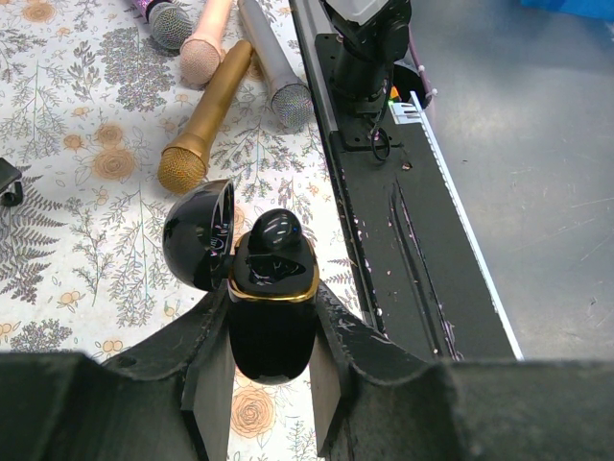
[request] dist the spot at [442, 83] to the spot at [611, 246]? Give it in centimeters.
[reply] About 28.3 cm.
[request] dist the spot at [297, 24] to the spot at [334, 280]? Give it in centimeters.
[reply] About 39.7 cm.
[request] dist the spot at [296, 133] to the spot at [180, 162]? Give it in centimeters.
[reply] About 15.7 cm.
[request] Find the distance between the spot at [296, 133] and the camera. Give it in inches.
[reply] Estimated at 19.4 in.
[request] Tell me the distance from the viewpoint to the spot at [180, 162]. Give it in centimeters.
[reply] It's 39.2 cm away.
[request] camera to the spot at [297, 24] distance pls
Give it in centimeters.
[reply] 59.7 cm from the camera.
